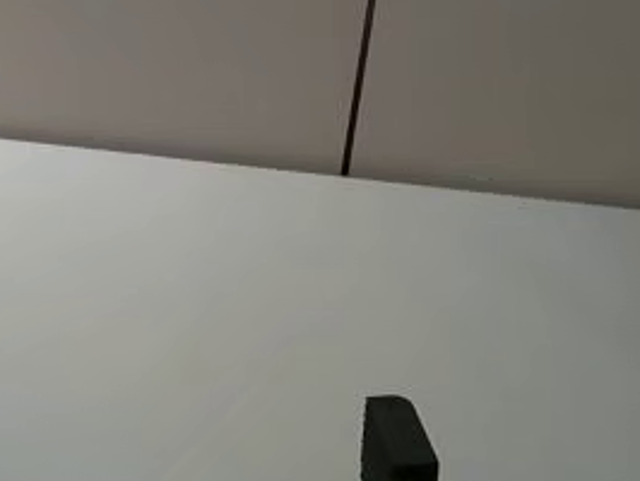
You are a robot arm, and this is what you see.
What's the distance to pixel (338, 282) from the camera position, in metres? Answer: 0.462 m
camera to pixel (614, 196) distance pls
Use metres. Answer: 0.565 m
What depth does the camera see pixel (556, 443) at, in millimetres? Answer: 393 mm
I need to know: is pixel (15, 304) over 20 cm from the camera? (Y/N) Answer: Y
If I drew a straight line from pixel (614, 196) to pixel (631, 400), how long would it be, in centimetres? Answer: 17.4 cm
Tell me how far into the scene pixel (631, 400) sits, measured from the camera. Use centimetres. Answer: 42.1 cm
